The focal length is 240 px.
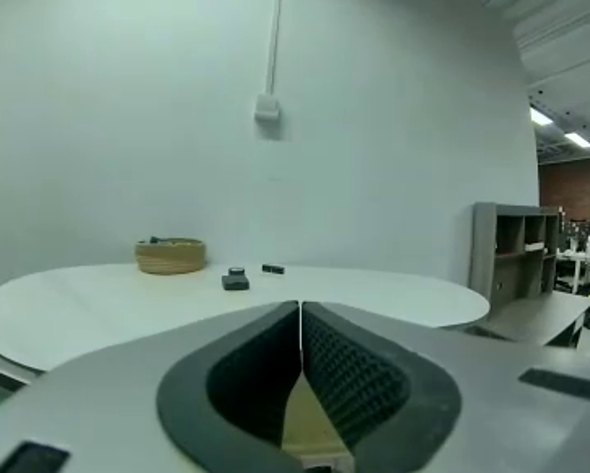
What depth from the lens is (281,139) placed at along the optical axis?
0.885m

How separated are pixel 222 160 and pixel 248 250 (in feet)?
1.128

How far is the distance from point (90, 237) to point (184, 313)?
61.1cm

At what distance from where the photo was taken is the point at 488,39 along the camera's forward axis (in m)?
1.121

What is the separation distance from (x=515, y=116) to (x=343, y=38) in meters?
1.415

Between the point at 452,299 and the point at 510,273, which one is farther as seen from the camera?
the point at 510,273

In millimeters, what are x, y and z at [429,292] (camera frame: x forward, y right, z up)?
(677, 387, -176)

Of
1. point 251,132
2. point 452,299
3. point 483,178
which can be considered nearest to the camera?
point 452,299

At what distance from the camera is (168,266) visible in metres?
0.712

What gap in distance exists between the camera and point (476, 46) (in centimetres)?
109.3

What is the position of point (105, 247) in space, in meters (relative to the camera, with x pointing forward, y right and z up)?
(0.792, -0.691, -0.067)

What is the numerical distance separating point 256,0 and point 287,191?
87.5 centimetres

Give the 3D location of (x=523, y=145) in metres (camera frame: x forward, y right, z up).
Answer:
(1.284, 1.647, 0.561)

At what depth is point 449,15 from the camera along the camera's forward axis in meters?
1.012

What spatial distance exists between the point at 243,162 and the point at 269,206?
0.191 m

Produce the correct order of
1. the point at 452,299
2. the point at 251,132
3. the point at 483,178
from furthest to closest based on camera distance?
the point at 483,178 > the point at 251,132 > the point at 452,299

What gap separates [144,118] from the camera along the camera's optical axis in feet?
2.475

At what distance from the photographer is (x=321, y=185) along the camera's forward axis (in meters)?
0.948

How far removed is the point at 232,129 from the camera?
836 millimetres

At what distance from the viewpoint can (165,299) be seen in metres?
0.551

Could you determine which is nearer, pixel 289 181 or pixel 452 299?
pixel 452 299

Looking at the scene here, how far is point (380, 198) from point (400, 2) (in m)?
1.157
